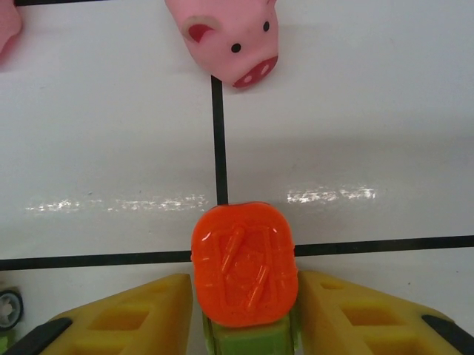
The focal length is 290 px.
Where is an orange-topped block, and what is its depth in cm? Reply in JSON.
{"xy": [242, 248], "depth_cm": 7.2}
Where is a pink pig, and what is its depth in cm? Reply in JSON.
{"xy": [231, 35], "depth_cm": 8.4}
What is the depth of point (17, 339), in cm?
10.2
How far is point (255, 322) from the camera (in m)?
0.072
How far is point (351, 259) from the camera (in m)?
0.101
